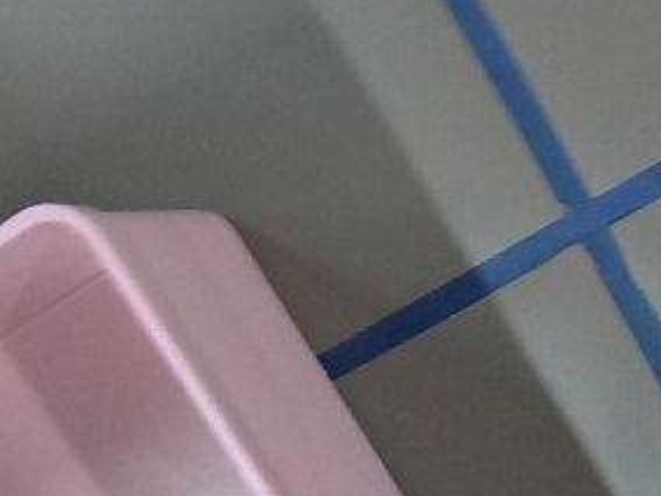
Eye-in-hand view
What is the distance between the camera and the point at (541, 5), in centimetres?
32.4
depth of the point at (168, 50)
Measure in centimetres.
35.5
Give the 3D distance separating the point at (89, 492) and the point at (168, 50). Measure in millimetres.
154
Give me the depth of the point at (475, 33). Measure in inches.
13.0
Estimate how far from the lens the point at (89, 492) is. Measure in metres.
0.384
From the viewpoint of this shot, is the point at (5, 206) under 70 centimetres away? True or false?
true
